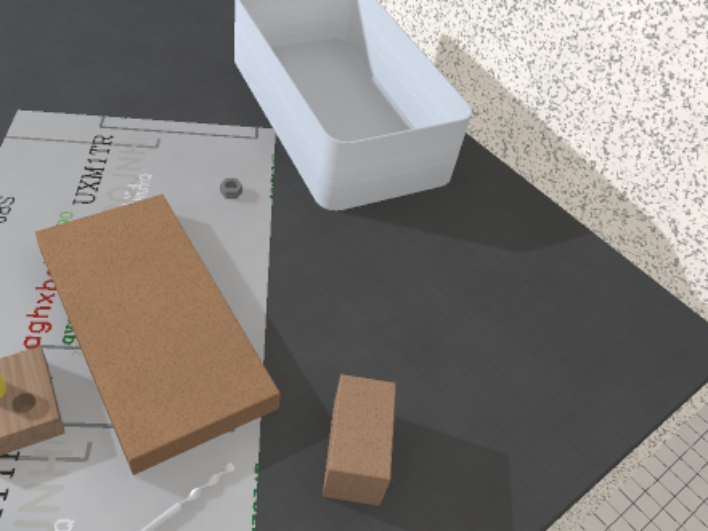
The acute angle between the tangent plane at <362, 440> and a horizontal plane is 0 deg.
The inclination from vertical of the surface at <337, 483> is 0 deg.
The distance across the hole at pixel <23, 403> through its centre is 1.6 centimeters.
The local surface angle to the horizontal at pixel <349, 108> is 0 deg.
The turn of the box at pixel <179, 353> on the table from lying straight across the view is 58 deg.
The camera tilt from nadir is 41 deg.
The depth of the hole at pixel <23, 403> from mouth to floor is 1.7 centimeters.
